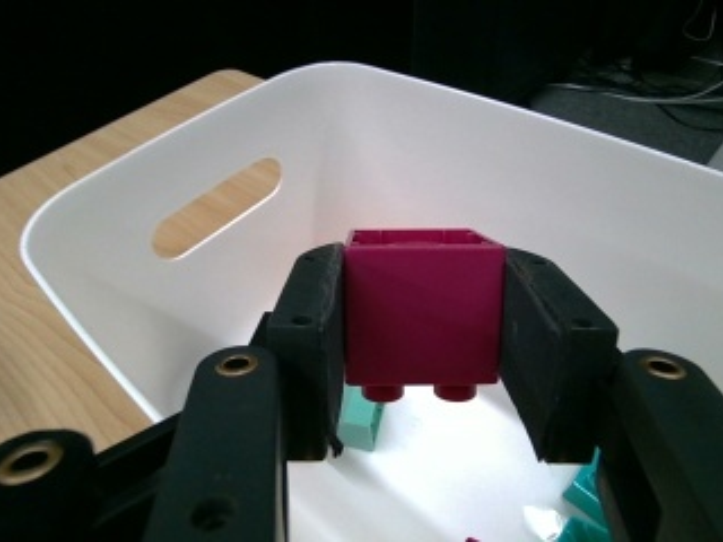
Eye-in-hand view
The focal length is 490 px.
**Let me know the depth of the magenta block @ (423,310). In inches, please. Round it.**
4

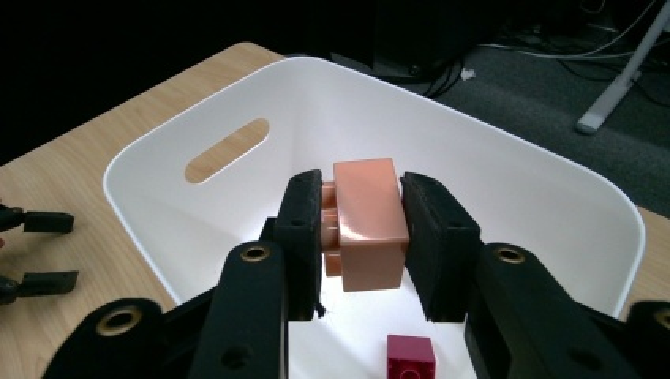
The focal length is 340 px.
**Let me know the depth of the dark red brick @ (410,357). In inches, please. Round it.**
9

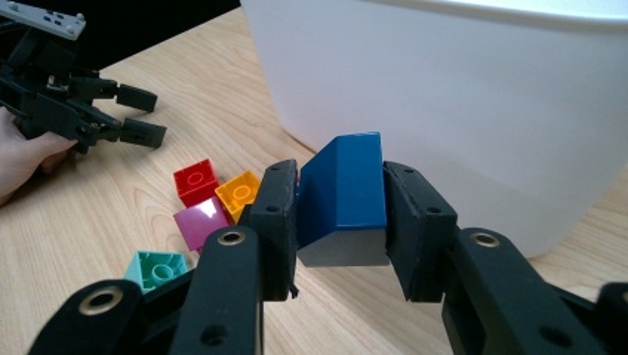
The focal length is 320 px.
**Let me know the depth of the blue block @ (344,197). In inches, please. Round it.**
3

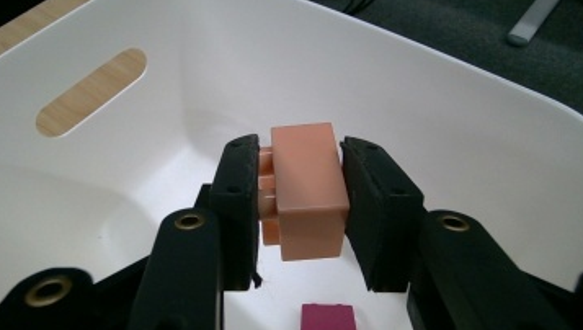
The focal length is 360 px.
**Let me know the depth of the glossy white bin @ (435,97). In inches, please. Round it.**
7

